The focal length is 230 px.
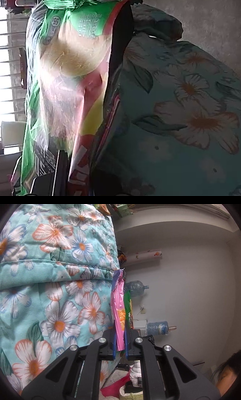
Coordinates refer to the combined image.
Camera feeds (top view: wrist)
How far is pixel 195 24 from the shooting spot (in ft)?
2.20

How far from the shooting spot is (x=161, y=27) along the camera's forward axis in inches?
13.58

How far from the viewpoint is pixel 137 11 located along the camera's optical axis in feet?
1.10

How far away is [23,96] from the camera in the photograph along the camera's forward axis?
95.69 inches

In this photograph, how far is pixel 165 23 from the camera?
0.35 meters

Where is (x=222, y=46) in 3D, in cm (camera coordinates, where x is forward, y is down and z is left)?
(58.7, -14.3, -29.5)

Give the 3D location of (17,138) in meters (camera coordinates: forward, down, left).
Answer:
(0.521, 0.104, 0.256)

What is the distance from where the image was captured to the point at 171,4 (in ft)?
2.47

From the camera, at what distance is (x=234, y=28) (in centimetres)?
53.4

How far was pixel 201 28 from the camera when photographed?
64.9 centimetres
